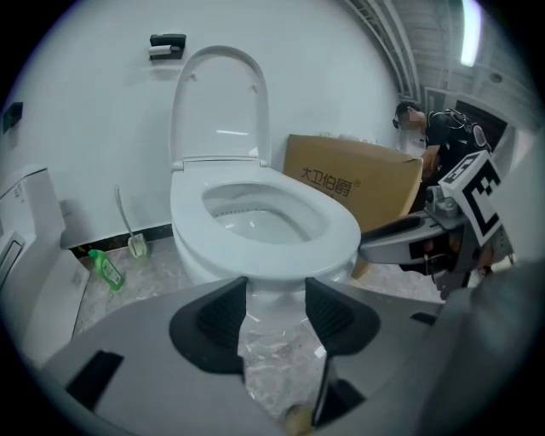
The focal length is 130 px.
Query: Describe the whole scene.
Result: A white toilet with its lid raised stands against a pale wall, seen between the dark-tipped jaws of a gripper. A brown cardboard box is on the right, and a green bottle and a toilet brush are on the floor to the left, beside another white fixture. A second device carrying a black and white marker is at the right, with some dark equipment behind it.
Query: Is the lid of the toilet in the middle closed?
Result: No, the lid is standing up.
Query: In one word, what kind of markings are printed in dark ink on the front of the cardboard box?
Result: Characters
Query: what is distance of the seat seen at 341,229 to the camera
Result: About 157 mm
